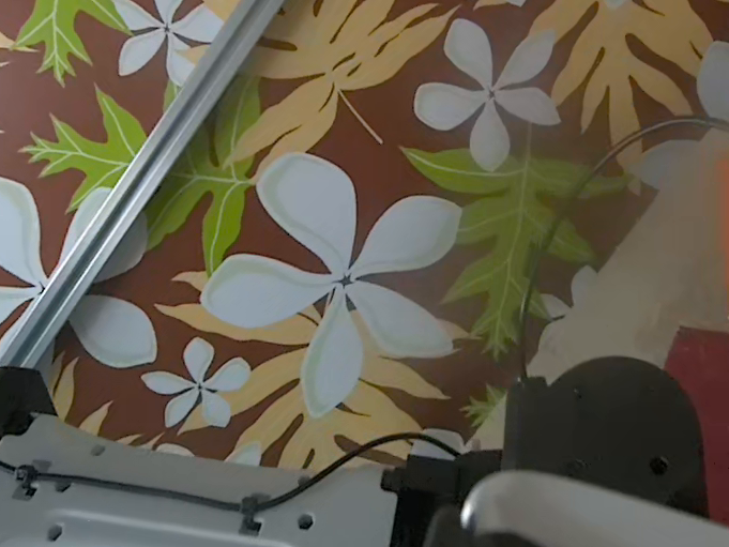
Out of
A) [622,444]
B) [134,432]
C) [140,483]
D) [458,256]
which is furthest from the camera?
[134,432]

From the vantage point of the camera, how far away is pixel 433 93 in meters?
0.682

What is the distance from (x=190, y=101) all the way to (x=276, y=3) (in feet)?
0.362

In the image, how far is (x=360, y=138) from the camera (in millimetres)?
697

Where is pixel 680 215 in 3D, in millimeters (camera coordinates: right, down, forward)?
(291, -50, 629)

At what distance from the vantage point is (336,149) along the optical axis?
2.298 ft

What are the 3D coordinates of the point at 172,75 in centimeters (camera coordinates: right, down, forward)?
(-16.8, -17.0, 65.9)

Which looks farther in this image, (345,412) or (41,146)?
(345,412)

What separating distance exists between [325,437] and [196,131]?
34.3cm

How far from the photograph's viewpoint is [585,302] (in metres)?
0.699

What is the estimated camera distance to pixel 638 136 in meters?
0.712

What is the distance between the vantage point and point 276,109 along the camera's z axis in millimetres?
680

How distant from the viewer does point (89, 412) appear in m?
0.800

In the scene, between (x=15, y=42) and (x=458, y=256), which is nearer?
(x=15, y=42)

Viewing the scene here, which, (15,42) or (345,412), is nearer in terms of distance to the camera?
(15,42)

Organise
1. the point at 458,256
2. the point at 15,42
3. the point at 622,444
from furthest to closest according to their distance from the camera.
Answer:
the point at 458,256
the point at 15,42
the point at 622,444

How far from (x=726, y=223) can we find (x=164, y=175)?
0.468 m

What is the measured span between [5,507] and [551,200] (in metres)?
0.549

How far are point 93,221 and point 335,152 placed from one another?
8.67 inches

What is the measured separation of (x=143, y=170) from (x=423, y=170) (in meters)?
0.257

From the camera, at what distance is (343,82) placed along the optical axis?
26.50 inches

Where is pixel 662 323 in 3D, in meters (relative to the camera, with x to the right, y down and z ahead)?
(0.251, 0.037, 0.590)

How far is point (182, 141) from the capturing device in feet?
2.145
